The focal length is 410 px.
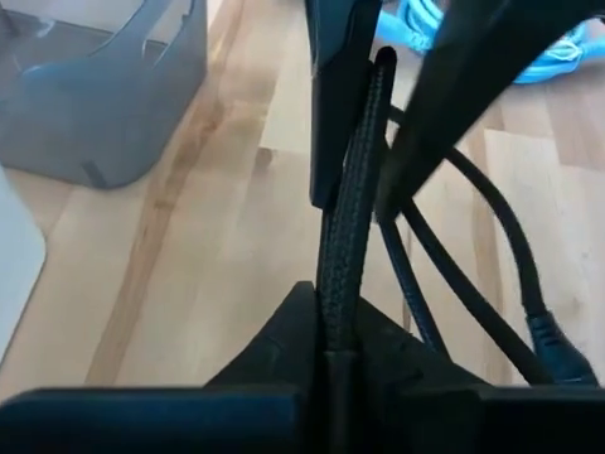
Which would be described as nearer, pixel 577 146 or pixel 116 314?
pixel 116 314

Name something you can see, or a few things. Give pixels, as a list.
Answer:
- black braided USB cable (352, 189)

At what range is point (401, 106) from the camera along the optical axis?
0.261 meters

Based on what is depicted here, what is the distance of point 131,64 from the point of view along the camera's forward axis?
174 mm

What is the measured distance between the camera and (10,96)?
162mm

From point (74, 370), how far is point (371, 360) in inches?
5.75

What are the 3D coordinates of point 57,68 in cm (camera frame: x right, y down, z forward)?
(-9.4, -6.1, 15.2)

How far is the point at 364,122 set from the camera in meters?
0.099

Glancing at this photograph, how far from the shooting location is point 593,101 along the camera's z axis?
276mm

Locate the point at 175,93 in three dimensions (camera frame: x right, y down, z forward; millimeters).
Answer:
(-70, -74, 223)

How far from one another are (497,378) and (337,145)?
135 millimetres

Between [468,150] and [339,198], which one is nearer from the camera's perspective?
[339,198]

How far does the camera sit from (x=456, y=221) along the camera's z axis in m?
0.217

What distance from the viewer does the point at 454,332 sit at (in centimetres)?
18.5

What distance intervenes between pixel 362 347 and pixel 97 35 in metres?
0.290

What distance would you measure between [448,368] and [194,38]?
0.228 metres

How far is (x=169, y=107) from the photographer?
0.219 m

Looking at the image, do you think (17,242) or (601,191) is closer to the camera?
(17,242)
